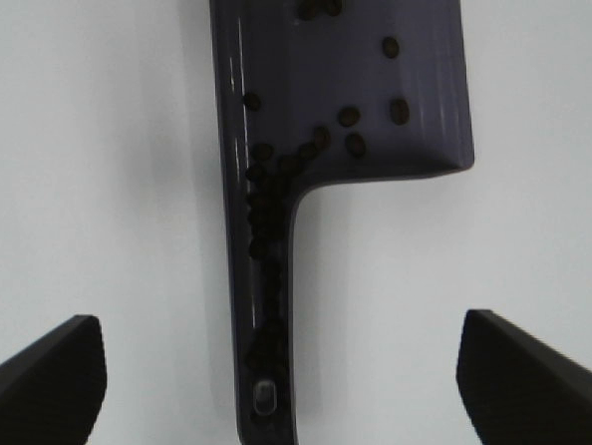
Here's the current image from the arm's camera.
**aligned with the coffee bean within 0.02 metres? True or false?**
false

**How much further along its pointing direction must the tool tip go to reach the level of the coffee bean? Answer in a sentence.**
The approach-axis offset between the TCP and the coffee bean is 0.118 metres.

